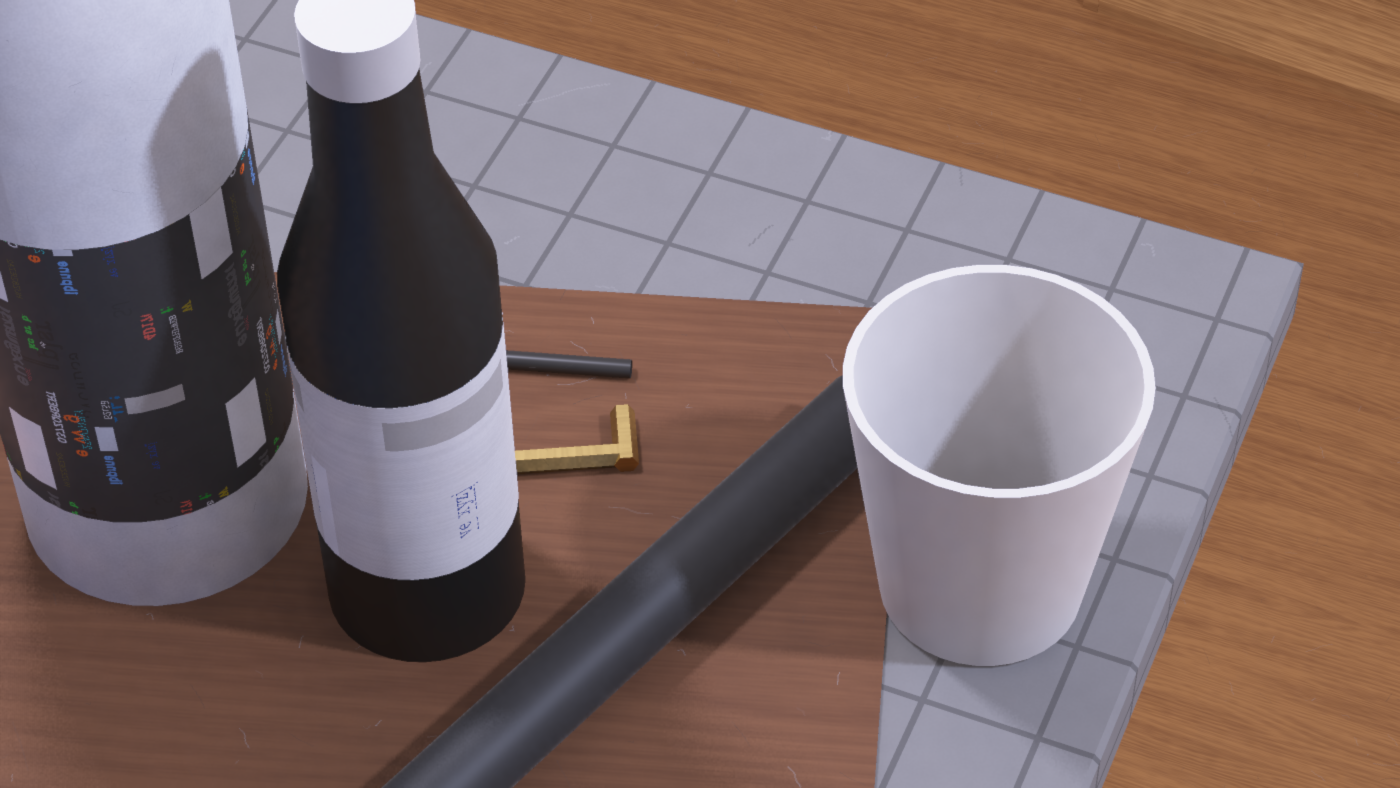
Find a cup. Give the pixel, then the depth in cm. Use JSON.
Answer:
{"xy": [992, 421], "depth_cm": 95.2}

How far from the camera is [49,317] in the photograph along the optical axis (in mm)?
863

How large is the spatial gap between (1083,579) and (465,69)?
32.2 cm

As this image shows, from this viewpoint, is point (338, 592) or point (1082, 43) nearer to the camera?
point (338, 592)

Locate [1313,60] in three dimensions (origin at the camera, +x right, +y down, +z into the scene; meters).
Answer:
(0.456, -0.248, 2.351)

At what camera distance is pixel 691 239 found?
3.473 ft

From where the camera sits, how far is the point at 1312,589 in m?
2.04

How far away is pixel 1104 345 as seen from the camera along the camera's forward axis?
910 mm

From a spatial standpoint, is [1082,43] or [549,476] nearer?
[549,476]

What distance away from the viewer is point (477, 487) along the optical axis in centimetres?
89.4

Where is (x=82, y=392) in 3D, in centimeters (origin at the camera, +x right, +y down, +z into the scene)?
(-17.3, 0.0, 88.5)

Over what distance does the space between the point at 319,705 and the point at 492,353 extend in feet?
0.44

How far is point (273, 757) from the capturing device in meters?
0.92

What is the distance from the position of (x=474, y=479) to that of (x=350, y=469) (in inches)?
1.40

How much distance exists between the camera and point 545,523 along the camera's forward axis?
0.98m

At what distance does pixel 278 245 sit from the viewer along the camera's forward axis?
3.476 ft

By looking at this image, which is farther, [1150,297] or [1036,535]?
[1150,297]

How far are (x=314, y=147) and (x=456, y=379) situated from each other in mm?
80
